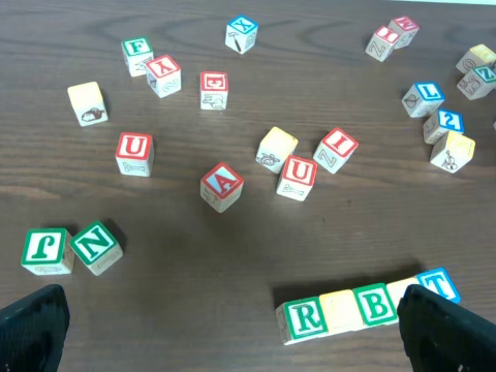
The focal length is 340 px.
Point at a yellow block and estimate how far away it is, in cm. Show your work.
Location: (342, 313)
Opposite edges: (336, 292), (347, 330)
Span in the image = sqrt((347 - 336)**2 + (330 - 292)**2) = 40 px
Actual span ~ 2.9 cm
Distance = focal length * actual span / span in the image = 340 * 2.9 / 40 = 24.6 cm
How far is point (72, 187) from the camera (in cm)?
32.4
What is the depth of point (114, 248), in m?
0.272
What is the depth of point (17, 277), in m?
0.279
